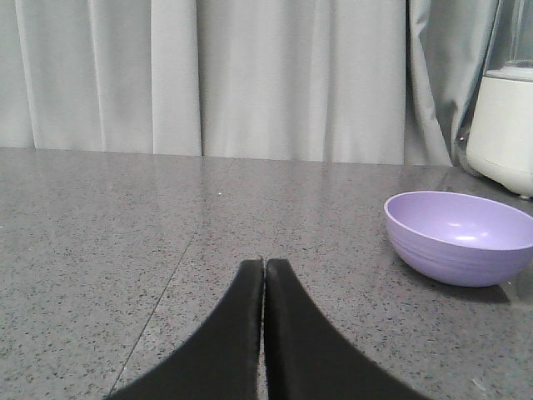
How far in front of the end effector tip, along its axis, is the lavender bowl? In inches, please. Reply in plain English.
Answer: 11.5 in forward.
What lateral correction lines the TCP up with the lavender bowl? In inches, please. Reply in plain English.
Answer: Just about 7.6 in to the right.
